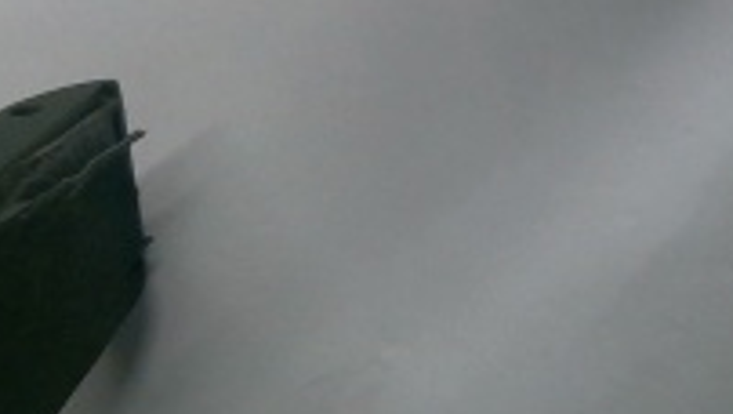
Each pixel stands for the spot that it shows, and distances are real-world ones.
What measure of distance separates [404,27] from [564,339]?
0.156 ft

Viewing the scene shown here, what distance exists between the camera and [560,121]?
103 mm

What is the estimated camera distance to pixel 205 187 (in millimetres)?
105

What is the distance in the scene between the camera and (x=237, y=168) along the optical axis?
0.10 meters

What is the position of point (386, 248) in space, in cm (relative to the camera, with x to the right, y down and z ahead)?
(0.3, 0.5, 10.0)

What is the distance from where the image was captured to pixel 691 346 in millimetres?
94

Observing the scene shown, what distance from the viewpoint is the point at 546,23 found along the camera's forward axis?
108mm

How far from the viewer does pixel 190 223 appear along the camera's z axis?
104mm

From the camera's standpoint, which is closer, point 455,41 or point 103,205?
point 103,205

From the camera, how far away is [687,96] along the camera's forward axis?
10.3cm

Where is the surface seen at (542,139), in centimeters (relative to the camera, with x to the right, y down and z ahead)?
(2.3, -0.9, 10.3)

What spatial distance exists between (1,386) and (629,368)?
0.216 ft

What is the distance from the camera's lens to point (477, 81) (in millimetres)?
106

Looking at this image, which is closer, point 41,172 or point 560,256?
point 41,172

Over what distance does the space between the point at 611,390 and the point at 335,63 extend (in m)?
0.06

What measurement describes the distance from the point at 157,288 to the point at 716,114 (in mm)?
76

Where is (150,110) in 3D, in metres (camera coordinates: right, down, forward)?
(-0.029, -0.013, 0.109)

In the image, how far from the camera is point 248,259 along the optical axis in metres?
0.10

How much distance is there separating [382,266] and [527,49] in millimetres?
36

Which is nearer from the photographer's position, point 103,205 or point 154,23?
point 103,205
